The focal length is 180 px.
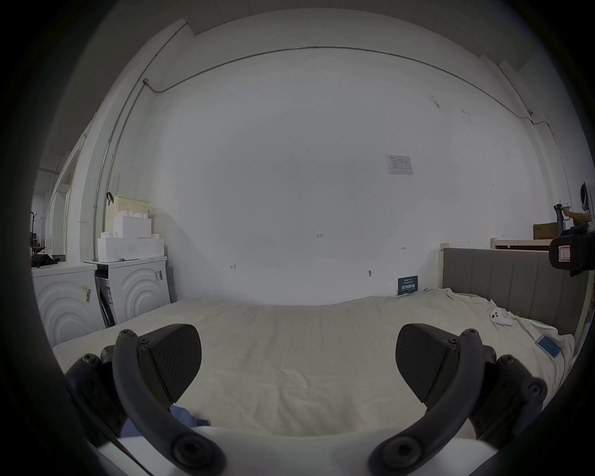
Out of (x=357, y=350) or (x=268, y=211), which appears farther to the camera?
(x=268, y=211)

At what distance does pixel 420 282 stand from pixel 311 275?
2.760ft

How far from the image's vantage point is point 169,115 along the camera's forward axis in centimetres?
131.9

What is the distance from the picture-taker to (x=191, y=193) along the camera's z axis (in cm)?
126.0

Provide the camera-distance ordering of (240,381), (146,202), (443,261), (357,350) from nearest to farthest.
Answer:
1. (240,381)
2. (357,350)
3. (443,261)
4. (146,202)

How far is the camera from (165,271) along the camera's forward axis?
1.142 meters

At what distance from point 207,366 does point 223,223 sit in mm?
992

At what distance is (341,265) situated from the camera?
1152 mm

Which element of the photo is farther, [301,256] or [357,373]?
[301,256]

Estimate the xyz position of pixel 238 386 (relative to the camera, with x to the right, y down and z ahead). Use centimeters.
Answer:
(-17.2, 42.3, 36.5)

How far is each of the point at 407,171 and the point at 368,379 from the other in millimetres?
1353

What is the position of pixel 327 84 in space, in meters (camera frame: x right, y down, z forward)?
(0.262, -1.403, 1.178)

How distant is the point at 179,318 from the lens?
78.0 centimetres

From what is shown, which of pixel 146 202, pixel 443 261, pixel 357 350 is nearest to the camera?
pixel 357 350

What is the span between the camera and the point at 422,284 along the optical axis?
1.091 m

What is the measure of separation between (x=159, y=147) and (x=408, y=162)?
7.834 feet

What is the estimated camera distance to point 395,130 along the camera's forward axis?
1.129 meters

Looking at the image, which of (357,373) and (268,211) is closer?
(357,373)

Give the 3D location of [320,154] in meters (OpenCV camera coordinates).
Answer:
(0.164, -0.607, 1.173)

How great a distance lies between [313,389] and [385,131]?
1.638m

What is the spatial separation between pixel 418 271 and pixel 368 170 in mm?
837

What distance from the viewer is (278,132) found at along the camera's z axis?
1197mm

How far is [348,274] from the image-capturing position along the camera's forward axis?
1146 mm
